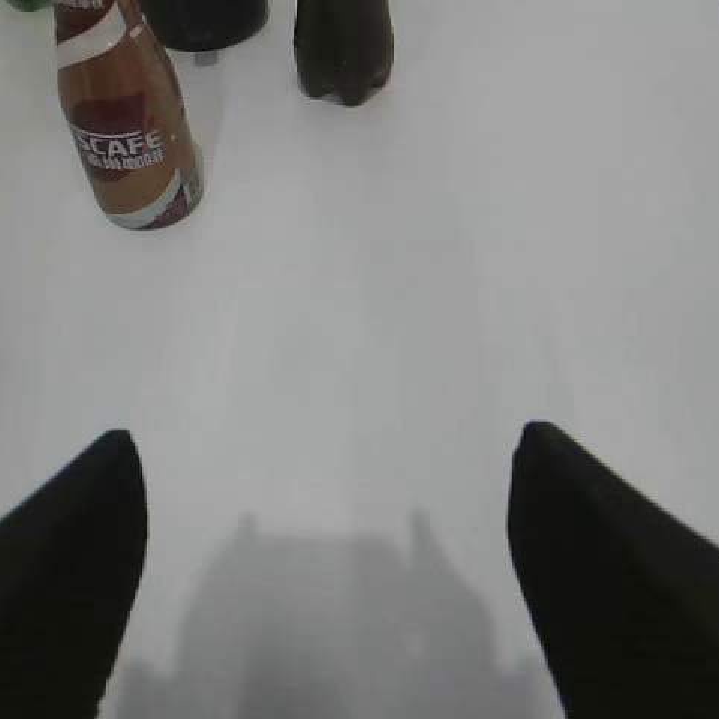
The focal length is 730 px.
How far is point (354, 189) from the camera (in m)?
0.376
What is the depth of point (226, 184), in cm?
38.3
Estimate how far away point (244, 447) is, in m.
0.290
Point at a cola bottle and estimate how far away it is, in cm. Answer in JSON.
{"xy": [342, 36], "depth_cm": 38.4}
